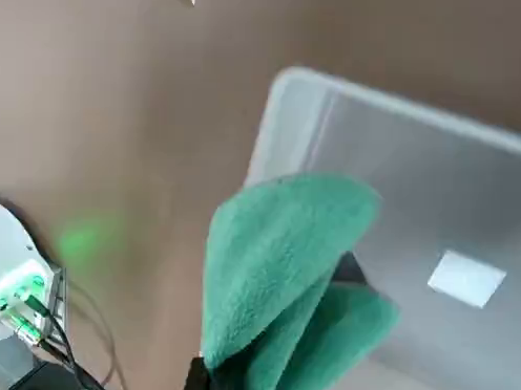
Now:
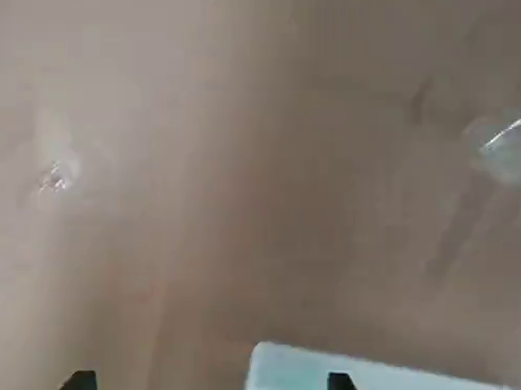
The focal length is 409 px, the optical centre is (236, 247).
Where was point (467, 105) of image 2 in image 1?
out of view
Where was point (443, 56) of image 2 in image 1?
out of view
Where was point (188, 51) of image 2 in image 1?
out of view
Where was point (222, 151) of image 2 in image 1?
out of view
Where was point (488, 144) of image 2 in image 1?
out of view
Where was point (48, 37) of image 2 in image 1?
out of view
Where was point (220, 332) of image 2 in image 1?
[287, 49]
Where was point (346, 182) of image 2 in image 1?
out of view
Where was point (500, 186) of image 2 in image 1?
out of view
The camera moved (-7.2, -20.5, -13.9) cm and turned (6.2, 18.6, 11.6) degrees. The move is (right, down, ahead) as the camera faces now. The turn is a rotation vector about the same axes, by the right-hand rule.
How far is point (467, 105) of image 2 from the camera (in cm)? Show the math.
Same point in image 1: out of view, so can't triangulate
Estimated depth ≈ 34.6 cm
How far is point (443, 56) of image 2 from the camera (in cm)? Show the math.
Same point in image 1: out of view, so can't triangulate
Estimated depth ≈ 33.3 cm
